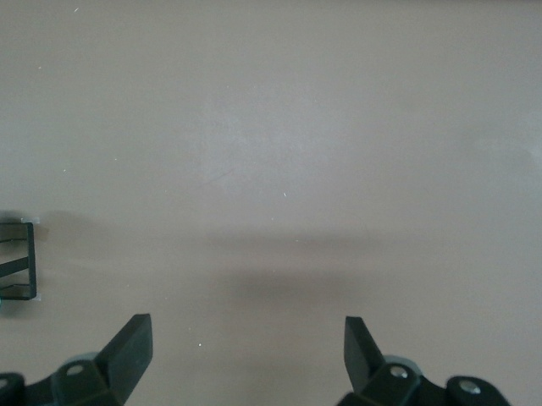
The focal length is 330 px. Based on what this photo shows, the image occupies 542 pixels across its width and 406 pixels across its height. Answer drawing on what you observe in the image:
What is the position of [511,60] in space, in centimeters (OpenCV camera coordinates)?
(38.9, -23.4, 52.8)

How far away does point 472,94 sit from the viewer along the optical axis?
53.2 centimetres

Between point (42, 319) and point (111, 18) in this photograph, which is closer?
point (111, 18)

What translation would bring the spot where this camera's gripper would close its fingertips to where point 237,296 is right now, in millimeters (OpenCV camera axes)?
(-50, 97, 393)

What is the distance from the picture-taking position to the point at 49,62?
1.737ft

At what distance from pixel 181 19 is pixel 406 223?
0.498 metres

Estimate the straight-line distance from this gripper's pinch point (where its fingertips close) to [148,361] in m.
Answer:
0.050

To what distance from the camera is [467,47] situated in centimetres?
52.7

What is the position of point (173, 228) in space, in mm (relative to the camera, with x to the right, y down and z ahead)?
(-168, 41, 549)

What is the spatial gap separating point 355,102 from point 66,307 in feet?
1.964

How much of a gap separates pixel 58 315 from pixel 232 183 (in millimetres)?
377

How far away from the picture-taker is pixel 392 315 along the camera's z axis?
559mm

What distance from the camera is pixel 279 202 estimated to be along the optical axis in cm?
54.6

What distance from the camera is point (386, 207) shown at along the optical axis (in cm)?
54.6

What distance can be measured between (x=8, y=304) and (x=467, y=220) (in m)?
0.794

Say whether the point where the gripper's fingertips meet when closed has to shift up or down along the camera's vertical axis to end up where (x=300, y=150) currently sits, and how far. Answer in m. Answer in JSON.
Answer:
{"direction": "up", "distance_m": 0.147}

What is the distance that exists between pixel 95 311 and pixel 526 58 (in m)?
0.832

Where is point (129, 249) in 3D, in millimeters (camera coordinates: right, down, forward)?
(-243, 77, 551)

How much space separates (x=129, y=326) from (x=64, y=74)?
21.79 inches

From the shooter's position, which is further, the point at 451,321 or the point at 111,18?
the point at 451,321

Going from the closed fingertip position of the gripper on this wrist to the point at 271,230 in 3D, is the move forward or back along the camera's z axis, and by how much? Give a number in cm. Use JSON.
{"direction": "forward", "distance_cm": 38.5}

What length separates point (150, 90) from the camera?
533 mm

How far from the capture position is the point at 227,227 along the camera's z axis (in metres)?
0.549

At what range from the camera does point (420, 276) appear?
1.817 feet
